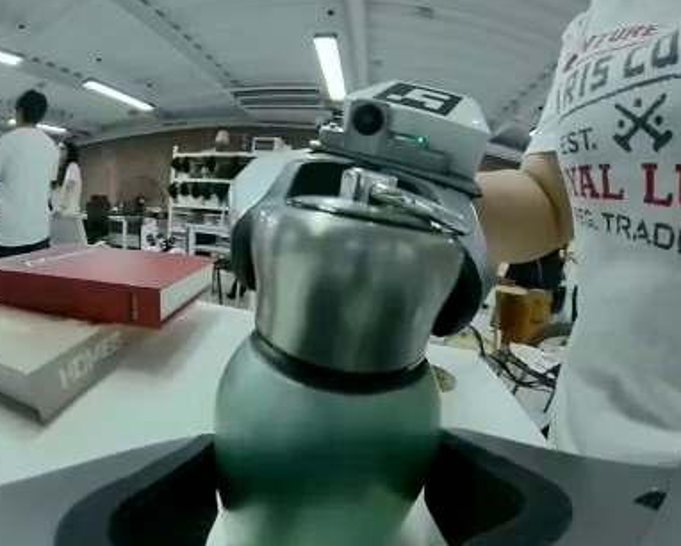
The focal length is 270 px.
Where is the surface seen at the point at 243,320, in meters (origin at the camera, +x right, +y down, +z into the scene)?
(-0.123, 0.059, 0.322)

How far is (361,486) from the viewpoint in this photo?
0.234 feet

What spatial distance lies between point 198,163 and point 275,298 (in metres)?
4.745

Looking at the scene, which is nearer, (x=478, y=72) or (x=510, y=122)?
(x=478, y=72)

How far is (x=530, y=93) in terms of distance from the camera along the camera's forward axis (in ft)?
8.376

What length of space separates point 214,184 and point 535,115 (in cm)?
458.7

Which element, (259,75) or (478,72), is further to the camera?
(259,75)

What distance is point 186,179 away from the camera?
3910 mm

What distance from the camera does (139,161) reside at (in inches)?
159.86

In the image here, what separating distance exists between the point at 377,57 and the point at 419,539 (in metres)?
3.671

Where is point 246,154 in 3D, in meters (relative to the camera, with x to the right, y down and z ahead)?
(-1.388, -1.832, 3.827)

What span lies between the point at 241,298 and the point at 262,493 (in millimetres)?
2788

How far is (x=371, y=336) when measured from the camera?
0.069 metres

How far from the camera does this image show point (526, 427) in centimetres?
19.0

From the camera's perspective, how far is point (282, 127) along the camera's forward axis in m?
4.095

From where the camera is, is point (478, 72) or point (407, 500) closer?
point (407, 500)

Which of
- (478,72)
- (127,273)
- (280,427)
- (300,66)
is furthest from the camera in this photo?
(300,66)

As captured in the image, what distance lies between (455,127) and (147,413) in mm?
261

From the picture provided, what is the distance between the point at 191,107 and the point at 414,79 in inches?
144.02

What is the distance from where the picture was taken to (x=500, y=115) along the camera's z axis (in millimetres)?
3314

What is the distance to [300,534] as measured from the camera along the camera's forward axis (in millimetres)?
73

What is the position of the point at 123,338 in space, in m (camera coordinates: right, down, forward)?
(-0.193, 0.054, 0.192)

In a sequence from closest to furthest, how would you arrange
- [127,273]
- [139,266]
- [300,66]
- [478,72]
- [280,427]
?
[280,427], [127,273], [139,266], [478,72], [300,66]
